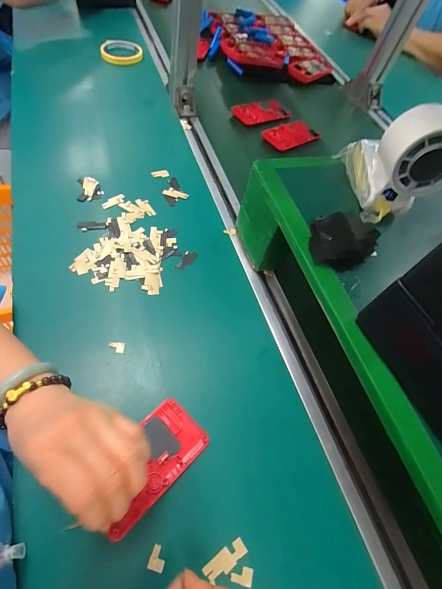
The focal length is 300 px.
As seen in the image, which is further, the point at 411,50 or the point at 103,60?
the point at 411,50

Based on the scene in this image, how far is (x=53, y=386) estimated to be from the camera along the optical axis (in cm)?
22.8

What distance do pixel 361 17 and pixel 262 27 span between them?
1.076 feet

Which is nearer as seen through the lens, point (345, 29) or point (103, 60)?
point (103, 60)

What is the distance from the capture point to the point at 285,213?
0.341m

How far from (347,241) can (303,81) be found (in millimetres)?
641

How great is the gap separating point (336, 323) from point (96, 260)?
29.9 centimetres

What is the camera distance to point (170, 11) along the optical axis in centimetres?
92.7

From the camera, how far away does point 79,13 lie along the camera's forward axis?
0.808 meters

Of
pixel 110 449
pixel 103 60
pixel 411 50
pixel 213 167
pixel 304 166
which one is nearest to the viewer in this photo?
pixel 110 449

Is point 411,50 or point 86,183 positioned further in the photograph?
point 411,50

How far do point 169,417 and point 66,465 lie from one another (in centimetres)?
13.9

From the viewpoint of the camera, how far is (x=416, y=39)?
942 millimetres

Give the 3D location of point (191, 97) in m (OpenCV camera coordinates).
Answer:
(-0.063, -0.367, 0.602)

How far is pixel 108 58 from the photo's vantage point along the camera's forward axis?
67.5 centimetres

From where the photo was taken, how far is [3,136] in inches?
34.80

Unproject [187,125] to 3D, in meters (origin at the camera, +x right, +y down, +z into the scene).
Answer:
(-0.070, -0.313, 0.593)

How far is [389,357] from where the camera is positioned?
0.884ft

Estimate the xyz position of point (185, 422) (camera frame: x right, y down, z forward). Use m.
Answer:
(-0.039, 0.135, 0.291)

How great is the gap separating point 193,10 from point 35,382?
1.917 ft

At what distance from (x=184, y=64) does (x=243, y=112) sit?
137 mm

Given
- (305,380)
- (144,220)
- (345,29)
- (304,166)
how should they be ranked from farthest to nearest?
(345,29)
(144,220)
(304,166)
(305,380)

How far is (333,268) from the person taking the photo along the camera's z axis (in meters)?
0.306
